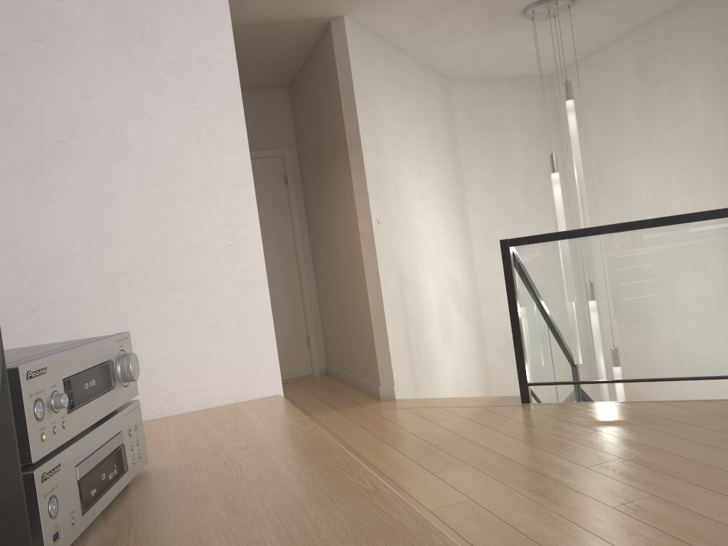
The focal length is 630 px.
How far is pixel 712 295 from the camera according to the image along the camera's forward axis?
335cm

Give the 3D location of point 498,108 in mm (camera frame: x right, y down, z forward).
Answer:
(1402, -1712, 6559)

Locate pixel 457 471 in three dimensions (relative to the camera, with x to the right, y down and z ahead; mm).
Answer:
(415, 881, 2796)

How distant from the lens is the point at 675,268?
342 cm

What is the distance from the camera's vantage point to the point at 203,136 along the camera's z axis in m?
1.14

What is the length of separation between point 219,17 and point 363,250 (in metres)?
3.31

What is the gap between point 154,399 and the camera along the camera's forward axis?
111 centimetres

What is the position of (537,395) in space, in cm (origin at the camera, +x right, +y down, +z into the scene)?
(112, 79, 408)

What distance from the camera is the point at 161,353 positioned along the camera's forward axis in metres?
1.11

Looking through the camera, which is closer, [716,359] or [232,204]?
[232,204]

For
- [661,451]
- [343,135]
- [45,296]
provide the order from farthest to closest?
[343,135] → [661,451] → [45,296]

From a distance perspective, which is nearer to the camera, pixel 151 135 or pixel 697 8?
pixel 151 135

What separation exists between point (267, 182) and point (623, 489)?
4.23 metres

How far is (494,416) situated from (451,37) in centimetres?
312

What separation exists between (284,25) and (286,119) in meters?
1.48

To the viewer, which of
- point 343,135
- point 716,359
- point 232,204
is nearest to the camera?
point 232,204

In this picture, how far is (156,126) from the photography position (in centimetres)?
112

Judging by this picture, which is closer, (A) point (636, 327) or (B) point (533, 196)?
(A) point (636, 327)

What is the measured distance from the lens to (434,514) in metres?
2.37

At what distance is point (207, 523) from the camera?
58 centimetres

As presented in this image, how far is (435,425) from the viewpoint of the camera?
360cm

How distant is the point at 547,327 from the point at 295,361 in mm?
2738

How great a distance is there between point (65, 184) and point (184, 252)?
23 cm
